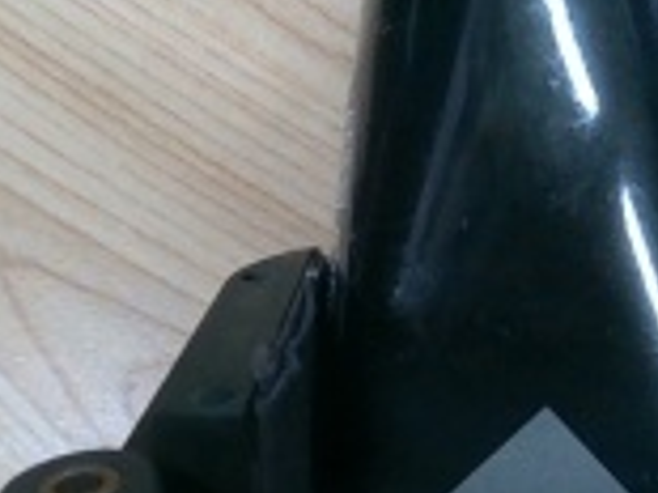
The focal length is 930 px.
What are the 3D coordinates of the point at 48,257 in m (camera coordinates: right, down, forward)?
(-0.043, 0.002, 0.151)

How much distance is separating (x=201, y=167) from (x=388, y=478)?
71 mm

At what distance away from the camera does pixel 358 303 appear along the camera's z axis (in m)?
0.089

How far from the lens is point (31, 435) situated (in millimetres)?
152

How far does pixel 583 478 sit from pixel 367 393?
22 mm

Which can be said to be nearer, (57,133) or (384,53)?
(384,53)

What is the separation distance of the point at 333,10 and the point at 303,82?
0.44 inches

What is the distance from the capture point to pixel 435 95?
86mm

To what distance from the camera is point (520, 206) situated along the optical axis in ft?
0.272

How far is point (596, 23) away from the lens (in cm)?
8.2

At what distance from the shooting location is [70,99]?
15.0 centimetres

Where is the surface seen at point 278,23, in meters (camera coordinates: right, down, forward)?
(-0.007, -0.033, 0.138)

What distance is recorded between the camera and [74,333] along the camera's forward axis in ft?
0.490

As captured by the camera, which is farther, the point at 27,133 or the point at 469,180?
the point at 27,133

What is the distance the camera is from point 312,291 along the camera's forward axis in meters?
0.094

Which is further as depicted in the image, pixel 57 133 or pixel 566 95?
pixel 57 133

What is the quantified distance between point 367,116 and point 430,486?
0.117 feet

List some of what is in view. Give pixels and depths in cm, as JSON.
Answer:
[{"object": "black tube", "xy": [541, 184], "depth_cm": 8.2}]
